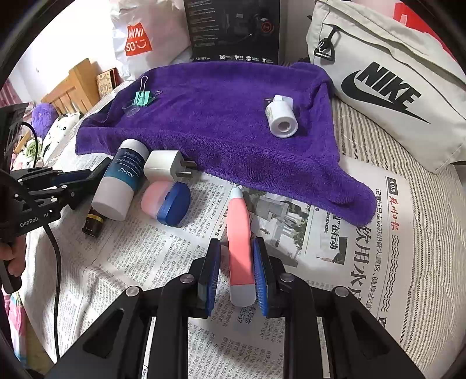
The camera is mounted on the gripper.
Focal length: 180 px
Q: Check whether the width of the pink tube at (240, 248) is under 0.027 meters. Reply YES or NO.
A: YES
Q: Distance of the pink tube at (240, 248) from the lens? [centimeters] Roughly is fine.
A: It's roughly 11 centimeters from the lens.
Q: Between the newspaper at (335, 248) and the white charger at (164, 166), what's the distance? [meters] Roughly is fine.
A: Around 0.15 meters.
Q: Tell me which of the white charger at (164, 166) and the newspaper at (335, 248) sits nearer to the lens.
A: Going with the newspaper.
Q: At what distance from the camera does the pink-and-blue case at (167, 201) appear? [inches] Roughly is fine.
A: Approximately 5 inches.
